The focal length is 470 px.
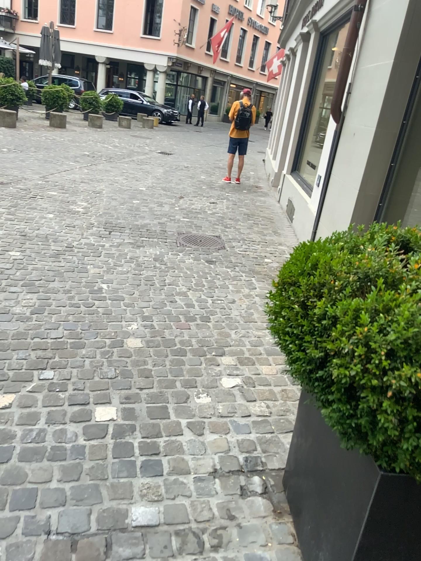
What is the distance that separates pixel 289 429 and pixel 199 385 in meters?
0.51

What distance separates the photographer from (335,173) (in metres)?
4.12

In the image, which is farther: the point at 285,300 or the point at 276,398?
the point at 276,398

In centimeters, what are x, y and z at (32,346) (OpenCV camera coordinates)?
(-97, 39, 254)

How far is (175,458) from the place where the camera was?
1865 mm

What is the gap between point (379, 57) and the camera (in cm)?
368

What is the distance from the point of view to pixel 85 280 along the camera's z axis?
11.5ft

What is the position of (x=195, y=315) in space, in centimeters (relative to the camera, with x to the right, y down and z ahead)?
(-10, 28, 317)

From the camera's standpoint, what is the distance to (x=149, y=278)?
374 centimetres

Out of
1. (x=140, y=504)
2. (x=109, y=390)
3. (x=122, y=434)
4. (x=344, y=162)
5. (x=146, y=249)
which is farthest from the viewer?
(x=146, y=249)

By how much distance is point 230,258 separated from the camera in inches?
178

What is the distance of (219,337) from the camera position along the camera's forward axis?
9.53 ft

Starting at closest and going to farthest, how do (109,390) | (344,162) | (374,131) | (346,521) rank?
(346,521)
(109,390)
(374,131)
(344,162)

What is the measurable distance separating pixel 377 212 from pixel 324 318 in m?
2.73

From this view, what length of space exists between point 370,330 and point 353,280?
15 centimetres

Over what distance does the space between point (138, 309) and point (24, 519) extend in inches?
68.7

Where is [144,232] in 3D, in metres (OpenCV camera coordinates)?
(-0.69, -0.45, 4.93)

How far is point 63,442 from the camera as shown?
1.88m

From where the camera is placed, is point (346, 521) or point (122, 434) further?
point (122, 434)

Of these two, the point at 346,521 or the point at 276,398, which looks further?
the point at 276,398

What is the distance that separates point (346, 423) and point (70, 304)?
7.80 feet

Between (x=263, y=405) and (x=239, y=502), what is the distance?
62 cm

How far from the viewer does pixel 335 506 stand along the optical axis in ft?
4.15
